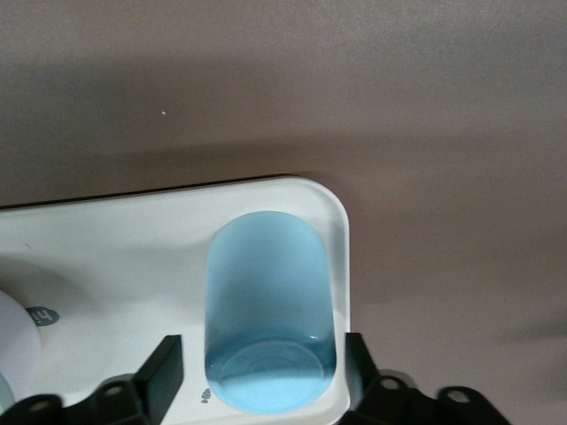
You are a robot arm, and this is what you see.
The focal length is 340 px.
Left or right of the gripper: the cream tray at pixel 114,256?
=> Left
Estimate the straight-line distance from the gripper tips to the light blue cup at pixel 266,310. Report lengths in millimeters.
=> 36 mm
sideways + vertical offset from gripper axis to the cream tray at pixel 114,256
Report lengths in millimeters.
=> 92 mm to the left; 35 mm up
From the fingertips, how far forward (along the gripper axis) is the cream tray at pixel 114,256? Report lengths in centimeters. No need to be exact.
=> 4 cm
